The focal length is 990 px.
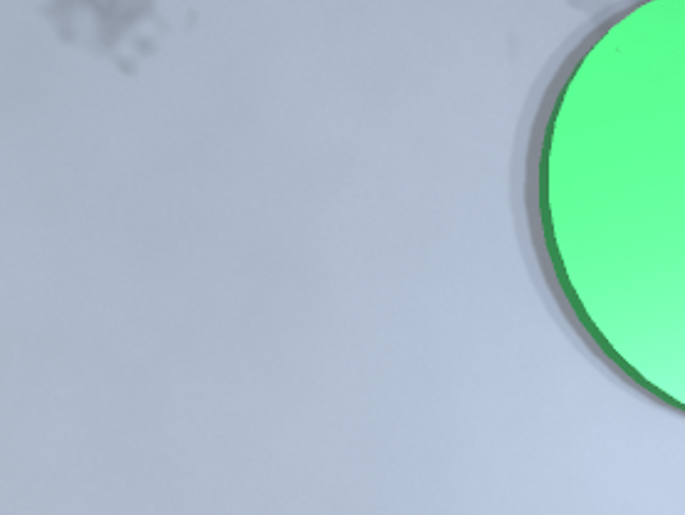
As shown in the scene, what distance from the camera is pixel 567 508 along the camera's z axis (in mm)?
178

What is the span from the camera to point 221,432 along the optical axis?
0.166 meters

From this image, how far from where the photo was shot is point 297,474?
0.168 meters

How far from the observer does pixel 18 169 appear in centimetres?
16.6

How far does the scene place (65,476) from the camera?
0.517ft

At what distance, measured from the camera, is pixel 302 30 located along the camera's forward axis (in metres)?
0.184

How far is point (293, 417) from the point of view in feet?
0.556
